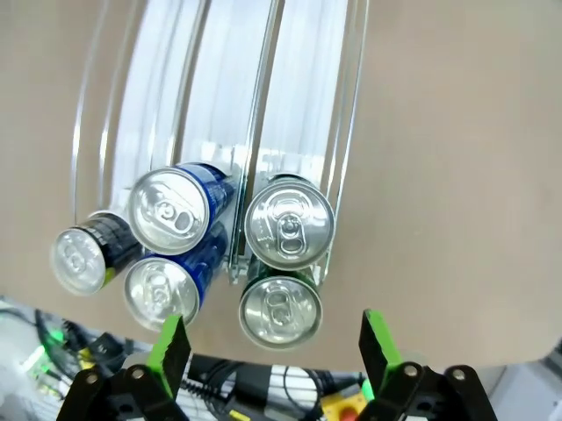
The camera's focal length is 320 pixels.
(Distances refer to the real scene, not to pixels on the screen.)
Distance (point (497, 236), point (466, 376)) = 33 centimeters.
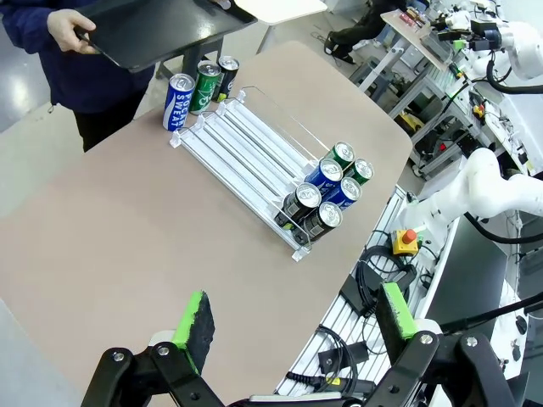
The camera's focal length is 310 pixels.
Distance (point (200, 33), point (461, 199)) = 85 centimeters.
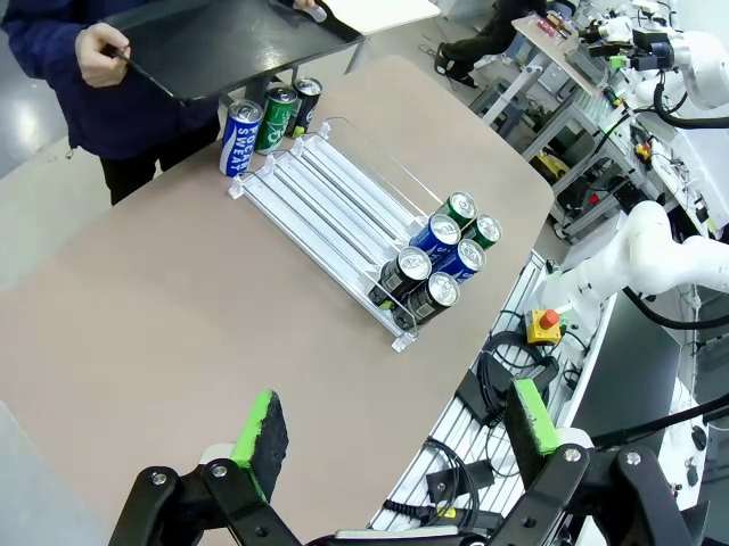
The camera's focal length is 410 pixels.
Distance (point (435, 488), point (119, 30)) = 94 centimeters.
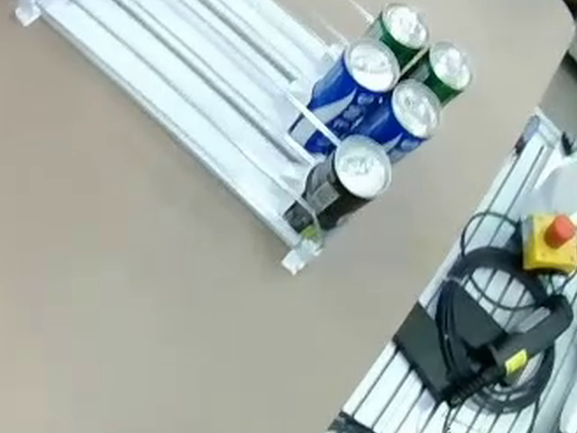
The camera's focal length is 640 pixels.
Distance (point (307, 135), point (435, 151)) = 18 centimeters.
